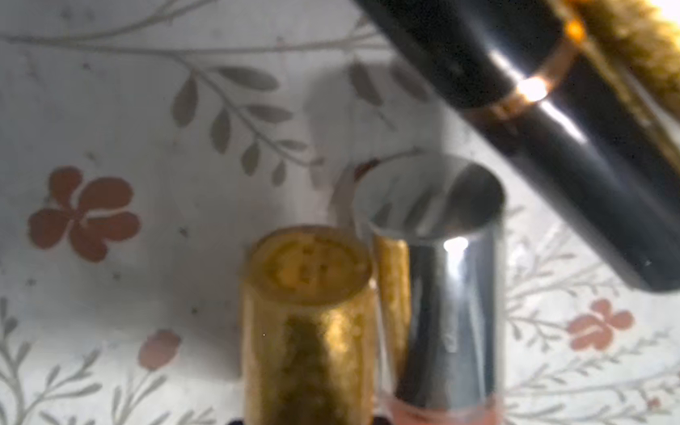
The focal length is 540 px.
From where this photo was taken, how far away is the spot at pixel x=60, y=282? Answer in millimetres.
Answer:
90 millimetres from the camera.
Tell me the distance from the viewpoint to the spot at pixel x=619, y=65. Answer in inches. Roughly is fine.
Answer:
Depth: 3 inches.
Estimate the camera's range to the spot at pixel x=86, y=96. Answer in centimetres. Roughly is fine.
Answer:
8 centimetres or so.
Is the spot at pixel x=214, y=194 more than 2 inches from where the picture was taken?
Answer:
Yes
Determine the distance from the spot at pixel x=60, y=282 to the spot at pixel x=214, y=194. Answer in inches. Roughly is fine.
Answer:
Just about 1 inch.
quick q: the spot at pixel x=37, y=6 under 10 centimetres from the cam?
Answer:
Yes
